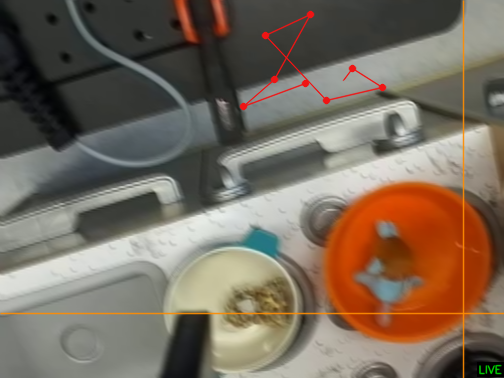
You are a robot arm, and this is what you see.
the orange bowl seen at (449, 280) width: 159 millimeters
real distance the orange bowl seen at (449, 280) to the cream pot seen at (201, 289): 243 millimeters
